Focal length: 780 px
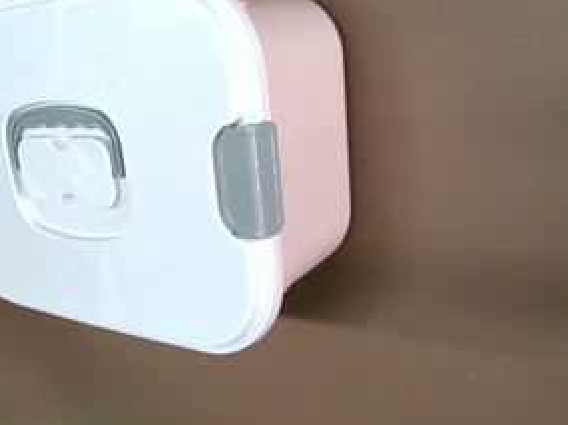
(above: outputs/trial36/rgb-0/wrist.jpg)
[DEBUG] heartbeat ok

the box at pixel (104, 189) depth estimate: 52cm
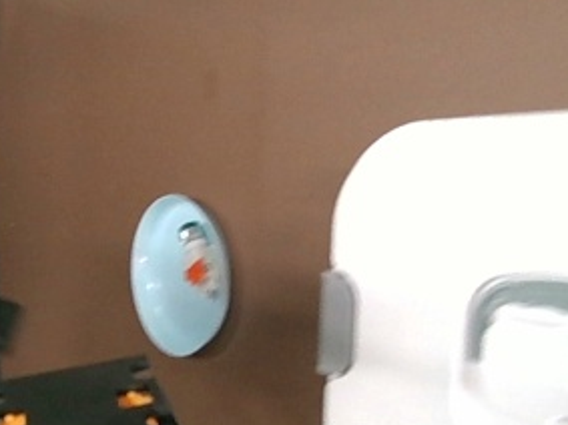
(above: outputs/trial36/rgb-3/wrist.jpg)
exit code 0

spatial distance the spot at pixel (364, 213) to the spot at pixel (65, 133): 78cm
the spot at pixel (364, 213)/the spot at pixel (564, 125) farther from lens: The spot at pixel (364, 213)
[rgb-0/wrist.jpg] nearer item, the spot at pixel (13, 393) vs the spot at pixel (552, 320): The spot at pixel (552, 320)
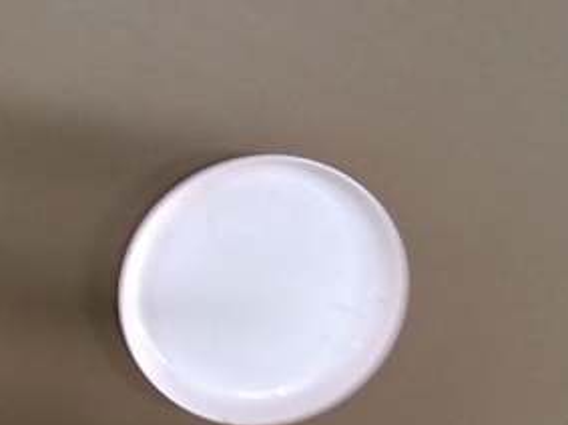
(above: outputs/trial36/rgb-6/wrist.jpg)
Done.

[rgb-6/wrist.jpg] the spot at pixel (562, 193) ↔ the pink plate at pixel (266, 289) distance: 20cm
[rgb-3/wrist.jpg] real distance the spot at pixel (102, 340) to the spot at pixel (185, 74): 40cm
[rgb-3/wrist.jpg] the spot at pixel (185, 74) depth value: 89cm
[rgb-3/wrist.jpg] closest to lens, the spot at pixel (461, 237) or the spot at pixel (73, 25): The spot at pixel (461, 237)
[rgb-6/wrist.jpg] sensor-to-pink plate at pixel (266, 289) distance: 52cm
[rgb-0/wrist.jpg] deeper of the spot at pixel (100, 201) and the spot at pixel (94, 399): The spot at pixel (94, 399)
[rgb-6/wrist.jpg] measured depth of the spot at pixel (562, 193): 55cm
